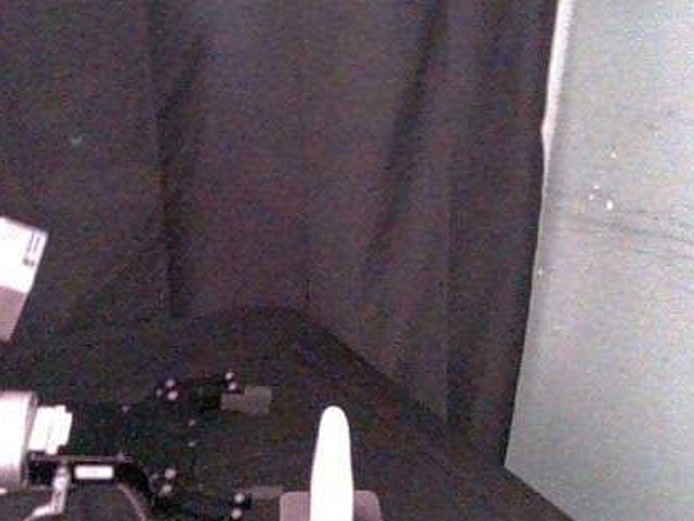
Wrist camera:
Prompt: Distance from camera to point <403, 90>: does it exceed 200 cm? Return a boolean.
Response: False

Prompt: Measure how far point <403, 90> and point <250, 335> are from each other. (in centimeters)
Response: 37 cm

Prompt: Which has the larger depth value, point <501, 503> or point <558, 283>?
Response: Point <558, 283>

Prompt: How far do you reckon point <198, 142> is from point <688, 105> (centimeters)?
Response: 55 cm

Prompt: How far does the camera sit from point <688, 105> (centimeters)?
Response: 73 cm

Prompt: In this picture, how far from the camera is point <681, 485> (centimeters)?
Response: 79 cm

Prompt: What depth does the camera see point <198, 142> at (centimeters)?
Response: 79 cm

Prompt: the camera and point <250, 335> more than 190 cm apart? Return a boolean.
Response: False

